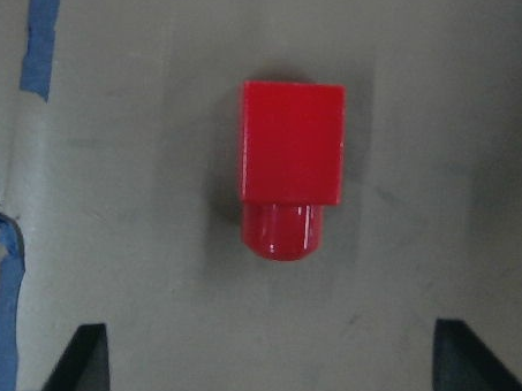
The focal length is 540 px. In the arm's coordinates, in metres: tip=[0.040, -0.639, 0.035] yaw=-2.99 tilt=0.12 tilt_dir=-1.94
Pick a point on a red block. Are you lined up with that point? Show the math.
Red block: at (290, 153)
Where the gripper would land: (254, 296)
Gap right in the image ≈ 0.009 m
Gap up in the image ≈ 0.054 m
Image right, in the arm's axes = (cos(yaw), sin(yaw)) = (cos(-2.99), sin(-2.99)) = (-0.989, -0.151)
Image up, in the arm's axes = (-sin(yaw), cos(yaw)) = (0.151, -0.989)
Move = gap right · image right + gap up · image up = 0.009 · (-0.989, -0.151) + 0.054 · (0.151, -0.989) = (-0.001, -0.055) m
New position = tip + move = (0.040, -0.639) + (-0.001, -0.055) = (0.039, -0.694) m
Length of the move = √((-0.001)² + (-0.055)²) = 0.055 m
Lined up (within 0.02 m)? 0.055 ≥ 0.02, so no
